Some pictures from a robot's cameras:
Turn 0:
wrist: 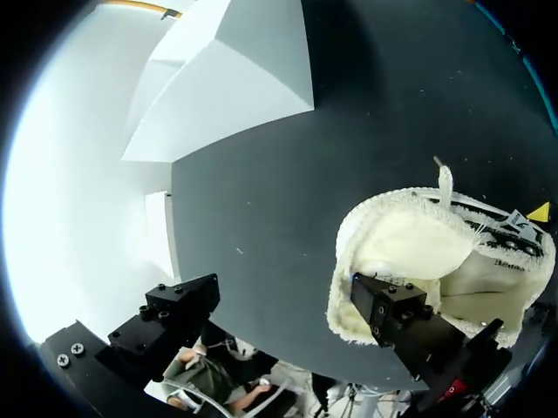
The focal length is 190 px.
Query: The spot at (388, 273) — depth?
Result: Maybe 11.3 cm.
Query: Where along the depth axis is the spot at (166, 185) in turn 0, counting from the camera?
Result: That's 108.7 cm.
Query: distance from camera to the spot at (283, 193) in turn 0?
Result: I'd say 21.8 cm.
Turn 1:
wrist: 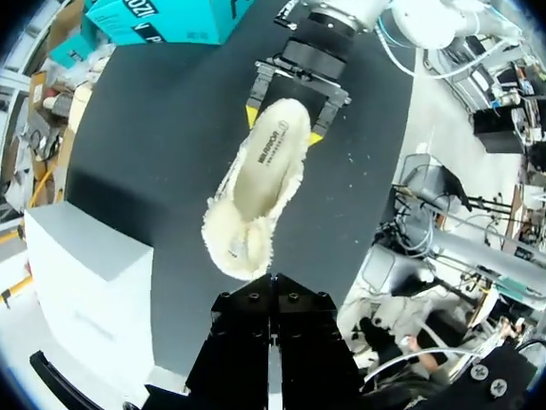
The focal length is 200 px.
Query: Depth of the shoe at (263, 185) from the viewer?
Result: Roughly 29.7 cm.
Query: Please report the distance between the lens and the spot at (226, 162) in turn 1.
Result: I'd estimate 30.5 cm.
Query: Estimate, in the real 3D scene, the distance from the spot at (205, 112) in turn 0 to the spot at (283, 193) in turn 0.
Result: 13.2 cm
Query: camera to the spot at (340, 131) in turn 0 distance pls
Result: 17.3 cm or so.
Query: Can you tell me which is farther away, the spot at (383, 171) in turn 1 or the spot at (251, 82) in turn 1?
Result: Farther: the spot at (383, 171) in turn 1
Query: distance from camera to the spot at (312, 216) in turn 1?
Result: I'd say 33.2 cm.
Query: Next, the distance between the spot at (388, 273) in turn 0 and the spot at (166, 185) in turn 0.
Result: They're about 134.5 cm apart.
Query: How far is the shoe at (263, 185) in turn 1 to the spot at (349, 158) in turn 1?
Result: 15.9 cm
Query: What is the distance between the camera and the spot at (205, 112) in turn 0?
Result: 16.6 cm or so.
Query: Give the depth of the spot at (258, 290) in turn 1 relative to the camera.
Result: 9.0 cm or so.
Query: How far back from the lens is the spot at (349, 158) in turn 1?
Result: Around 32.5 cm.
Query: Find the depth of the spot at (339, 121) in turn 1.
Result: It's about 31.3 cm away.
